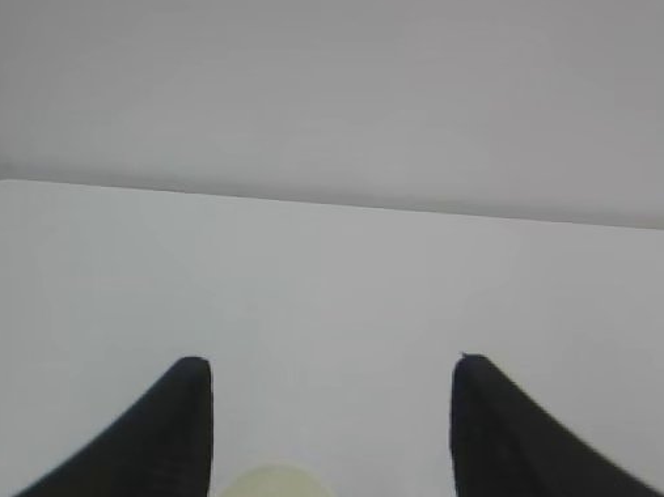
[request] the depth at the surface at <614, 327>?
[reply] Around 568 millimeters.
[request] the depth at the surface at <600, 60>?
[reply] Around 543 millimeters.
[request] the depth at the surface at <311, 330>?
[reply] Around 534 millimeters.
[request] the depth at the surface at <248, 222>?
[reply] Around 626 millimeters.
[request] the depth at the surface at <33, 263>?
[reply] Around 559 millimeters.
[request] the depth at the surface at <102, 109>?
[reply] Around 599 millimeters.
